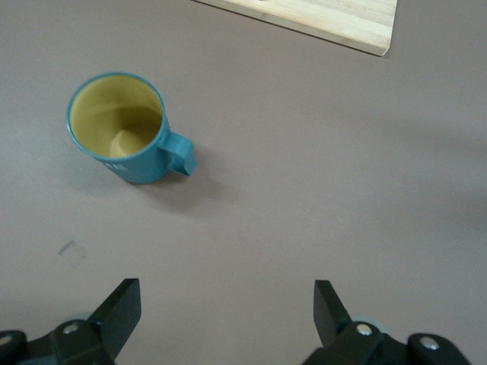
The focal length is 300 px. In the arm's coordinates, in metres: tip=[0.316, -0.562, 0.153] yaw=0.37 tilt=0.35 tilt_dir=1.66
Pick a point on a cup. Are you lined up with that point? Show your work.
Cup: pixel (117, 118)
Where the gripper would land: (221, 279)
Offset right in the picture ~ -0.115 m
Offset up in the picture ~ 0.172 m
Picture right, in the arm's axes = (cos(yaw), sin(yaw)) = (cos(0.37), sin(0.37)) = (0.932, 0.362)
Picture up, in the arm's axes = (-sin(yaw), cos(yaw)) = (-0.362, 0.932)
Move = offset right * picture right + offset up * picture up = -0.115 * (0.932, 0.362) + 0.172 * (-0.362, 0.932) = (-0.169, 0.119) m
Target = tip + move = (0.316, -0.562) + (-0.169, 0.119) = (0.147, -0.443) m
Distance to move = sqrt((-0.169)**2 + 0.119**2) = 0.207 m
Lined up (within 0.02 m)? 0.207 >= 0.02, so no
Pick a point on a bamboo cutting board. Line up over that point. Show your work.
Bamboo cutting board: pixel (359, 24)
Where the gripper would land: (221, 279)
Offset right in the picture ~ 0.184 m
Offset up in the picture ~ 0.329 m
Picture right, in the arm's axes = (cos(yaw), sin(yaw)) = (cos(0.37), sin(0.37)) = (0.932, 0.362)
Picture up, in the arm's axes = (-sin(yaw), cos(yaw)) = (-0.362, 0.932)
Move = offset right * picture right + offset up * picture up = 0.184 * (0.932, 0.362) + 0.329 * (-0.362, 0.932) = (0.052, 0.373) m
Target = tip + move = (0.316, -0.562) + (0.052, 0.373) = (0.368, -0.189) m
Distance to move = sqrt(0.052**2 + 0.373**2) = 0.377 m
Lined up before the move (within 0.02 m)? 0.377 >= 0.02, so no
